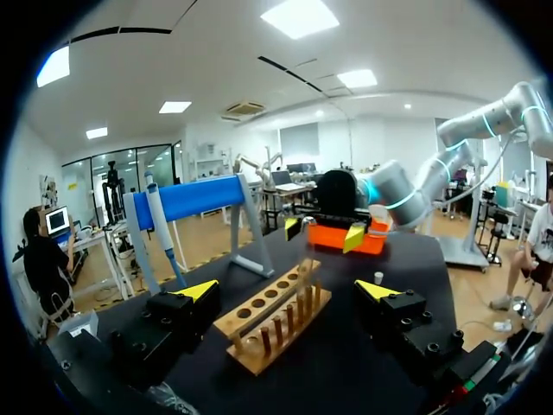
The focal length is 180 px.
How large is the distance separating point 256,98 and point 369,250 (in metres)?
3.86

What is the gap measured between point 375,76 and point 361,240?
11.015ft

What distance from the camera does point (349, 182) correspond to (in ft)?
1.02

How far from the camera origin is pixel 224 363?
0.21 metres

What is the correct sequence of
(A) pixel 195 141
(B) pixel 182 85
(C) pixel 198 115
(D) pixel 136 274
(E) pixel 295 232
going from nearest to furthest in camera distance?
(E) pixel 295 232, (D) pixel 136 274, (B) pixel 182 85, (C) pixel 198 115, (A) pixel 195 141

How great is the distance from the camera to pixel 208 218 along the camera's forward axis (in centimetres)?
412.0

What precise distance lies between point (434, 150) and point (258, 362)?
5404 mm

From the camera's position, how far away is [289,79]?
2494mm

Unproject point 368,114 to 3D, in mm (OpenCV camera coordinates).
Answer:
(2268, -2808, 4118)

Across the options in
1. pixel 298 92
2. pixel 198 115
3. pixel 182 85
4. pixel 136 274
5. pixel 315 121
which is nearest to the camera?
pixel 136 274

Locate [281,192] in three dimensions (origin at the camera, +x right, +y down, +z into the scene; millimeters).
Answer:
(-58, -301, 2268)

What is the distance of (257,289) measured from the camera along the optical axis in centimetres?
42.3

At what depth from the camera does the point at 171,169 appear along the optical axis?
4910mm

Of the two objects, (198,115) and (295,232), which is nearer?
(295,232)

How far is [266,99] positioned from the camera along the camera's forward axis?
3.42m

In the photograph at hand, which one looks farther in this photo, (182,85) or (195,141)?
(195,141)

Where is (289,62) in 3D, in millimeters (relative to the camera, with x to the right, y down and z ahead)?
(56, -2204, 1943)

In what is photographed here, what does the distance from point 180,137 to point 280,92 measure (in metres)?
3.17

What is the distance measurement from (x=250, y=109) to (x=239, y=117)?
30.54 inches

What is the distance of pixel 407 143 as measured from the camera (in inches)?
149.15

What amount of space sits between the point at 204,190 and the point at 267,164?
10.435 ft

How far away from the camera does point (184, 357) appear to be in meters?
0.21
